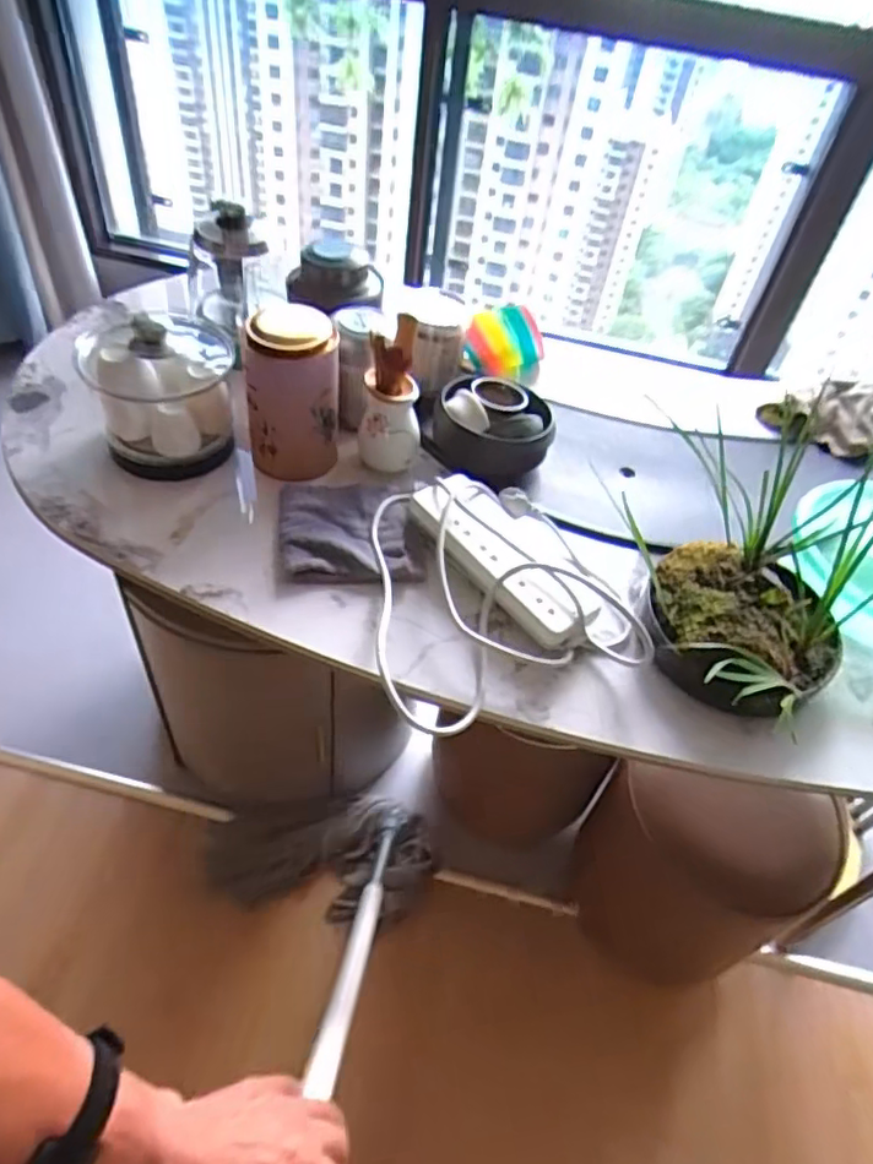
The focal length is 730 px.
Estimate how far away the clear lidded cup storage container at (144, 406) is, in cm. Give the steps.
Endpoints: (154, 313), (154, 480)
Actual size ≈ 18.8 cm
Size in pixels = 480 - 313 = 167 px
Depth = focal length * actual size / size in pixels = 730 * 18.8 / 167 = 82.2 cm
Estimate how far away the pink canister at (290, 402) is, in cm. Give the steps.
Endpoints: (289, 302), (288, 482)
Actual size ≈ 20.4 cm
Size in pixels = sqrt((289 - 288)^2 + (482 - 302)^2) = 180 px
Depth = focal length * actual size / size in pixels = 730 * 20.4 / 180 = 82.7 cm
